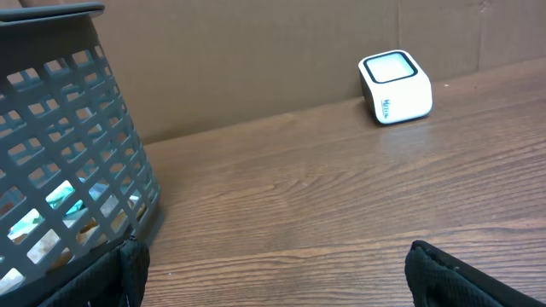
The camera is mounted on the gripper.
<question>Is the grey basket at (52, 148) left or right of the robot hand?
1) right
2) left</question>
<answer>2</answer>
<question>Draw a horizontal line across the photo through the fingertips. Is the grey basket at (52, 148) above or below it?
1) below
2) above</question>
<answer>2</answer>
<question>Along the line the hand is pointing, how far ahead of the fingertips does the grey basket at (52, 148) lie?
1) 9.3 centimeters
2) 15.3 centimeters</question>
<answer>2</answer>
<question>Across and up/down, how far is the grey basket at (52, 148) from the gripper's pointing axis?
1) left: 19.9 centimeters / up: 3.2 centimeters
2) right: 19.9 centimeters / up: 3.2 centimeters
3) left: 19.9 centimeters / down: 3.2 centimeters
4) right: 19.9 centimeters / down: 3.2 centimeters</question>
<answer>3</answer>
